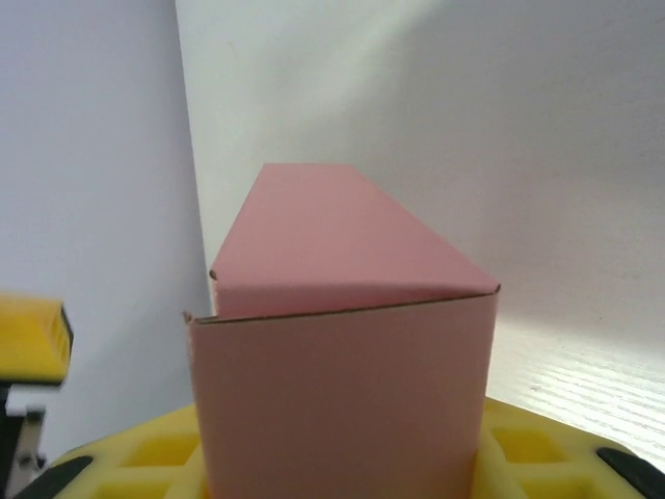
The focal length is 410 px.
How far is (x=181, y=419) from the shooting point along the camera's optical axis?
7.6 cm

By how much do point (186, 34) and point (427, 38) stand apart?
514 millimetres

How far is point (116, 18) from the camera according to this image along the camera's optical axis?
1.915ft

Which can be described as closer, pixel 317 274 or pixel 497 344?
pixel 317 274

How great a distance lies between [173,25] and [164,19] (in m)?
0.014

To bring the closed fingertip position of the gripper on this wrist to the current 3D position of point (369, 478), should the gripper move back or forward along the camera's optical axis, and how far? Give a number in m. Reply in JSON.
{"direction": "back", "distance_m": 0.034}

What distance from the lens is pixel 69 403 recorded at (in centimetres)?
56.5

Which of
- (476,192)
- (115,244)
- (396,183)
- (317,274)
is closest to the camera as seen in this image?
(317,274)

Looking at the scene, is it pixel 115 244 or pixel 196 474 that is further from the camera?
pixel 115 244

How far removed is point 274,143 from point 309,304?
354 millimetres

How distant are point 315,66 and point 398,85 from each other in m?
0.100

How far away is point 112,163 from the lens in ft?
1.934

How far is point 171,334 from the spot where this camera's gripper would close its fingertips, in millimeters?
629

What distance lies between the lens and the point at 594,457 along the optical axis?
2.38 inches

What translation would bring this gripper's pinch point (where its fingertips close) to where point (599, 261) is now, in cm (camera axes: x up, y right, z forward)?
(3.1, 10.0, 6.0)

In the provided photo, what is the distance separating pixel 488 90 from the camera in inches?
7.23

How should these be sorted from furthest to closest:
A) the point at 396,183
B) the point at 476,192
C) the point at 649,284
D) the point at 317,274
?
the point at 396,183 → the point at 476,192 → the point at 649,284 → the point at 317,274

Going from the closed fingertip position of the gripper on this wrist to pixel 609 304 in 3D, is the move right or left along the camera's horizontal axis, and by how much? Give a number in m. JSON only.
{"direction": "right", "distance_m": 0.103}

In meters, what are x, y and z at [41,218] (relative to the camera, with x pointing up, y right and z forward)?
(0.040, -0.387, 0.530)

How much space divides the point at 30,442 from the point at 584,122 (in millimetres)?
274

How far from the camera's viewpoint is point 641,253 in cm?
14.1

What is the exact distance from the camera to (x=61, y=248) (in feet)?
1.804

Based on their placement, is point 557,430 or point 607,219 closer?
point 557,430

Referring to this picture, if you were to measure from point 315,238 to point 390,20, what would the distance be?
0.207m

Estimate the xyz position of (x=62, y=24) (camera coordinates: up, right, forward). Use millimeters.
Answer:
(307, -372, 550)

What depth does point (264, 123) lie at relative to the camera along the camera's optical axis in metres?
0.401

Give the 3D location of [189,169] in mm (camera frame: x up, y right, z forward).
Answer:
(128, -235, 655)
